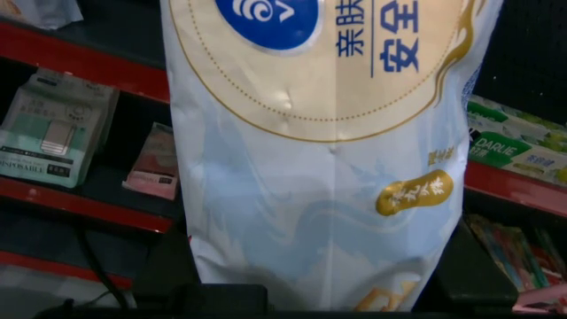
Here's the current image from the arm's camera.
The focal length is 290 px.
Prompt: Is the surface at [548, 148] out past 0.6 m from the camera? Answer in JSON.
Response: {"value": false}

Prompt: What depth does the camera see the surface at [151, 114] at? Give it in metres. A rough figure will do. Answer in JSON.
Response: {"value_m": 0.82}

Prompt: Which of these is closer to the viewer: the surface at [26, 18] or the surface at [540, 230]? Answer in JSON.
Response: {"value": "surface at [26, 18]"}

